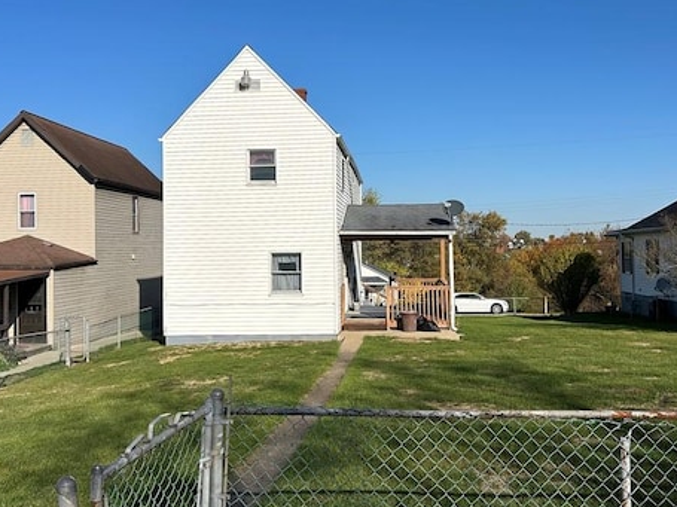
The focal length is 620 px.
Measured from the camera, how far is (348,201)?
2262 centimetres

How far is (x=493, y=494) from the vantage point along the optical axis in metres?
5.22

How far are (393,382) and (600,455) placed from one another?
4.80m

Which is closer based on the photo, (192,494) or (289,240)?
(192,494)

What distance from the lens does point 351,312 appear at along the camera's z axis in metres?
21.4

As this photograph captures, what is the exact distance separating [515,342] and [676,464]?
10567 millimetres

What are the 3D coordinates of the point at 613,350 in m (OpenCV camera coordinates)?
(6.39, 2.24, 14.51)

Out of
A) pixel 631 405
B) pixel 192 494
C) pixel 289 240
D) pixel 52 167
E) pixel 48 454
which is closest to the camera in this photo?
pixel 192 494

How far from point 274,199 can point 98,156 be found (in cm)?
1084

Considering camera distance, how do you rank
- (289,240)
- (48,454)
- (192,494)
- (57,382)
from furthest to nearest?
(289,240) → (57,382) → (48,454) → (192,494)

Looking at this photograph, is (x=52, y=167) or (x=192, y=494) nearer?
(x=192, y=494)

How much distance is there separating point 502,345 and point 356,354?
3787mm

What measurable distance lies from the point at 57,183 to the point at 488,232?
40.3 meters

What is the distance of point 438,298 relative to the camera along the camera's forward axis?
18.7 m

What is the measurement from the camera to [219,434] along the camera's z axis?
3121 millimetres

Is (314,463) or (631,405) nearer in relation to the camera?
(314,463)

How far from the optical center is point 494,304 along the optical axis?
3379 centimetres

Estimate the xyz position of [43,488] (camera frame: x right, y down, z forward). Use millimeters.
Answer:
(-2776, 2212, 5913)

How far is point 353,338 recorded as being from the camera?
58.3 feet

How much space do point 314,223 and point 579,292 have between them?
1595 cm

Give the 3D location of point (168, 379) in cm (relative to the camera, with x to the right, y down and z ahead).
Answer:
(-326, 243, 1200)

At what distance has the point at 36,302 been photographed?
68.8 ft

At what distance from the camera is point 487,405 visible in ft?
28.5
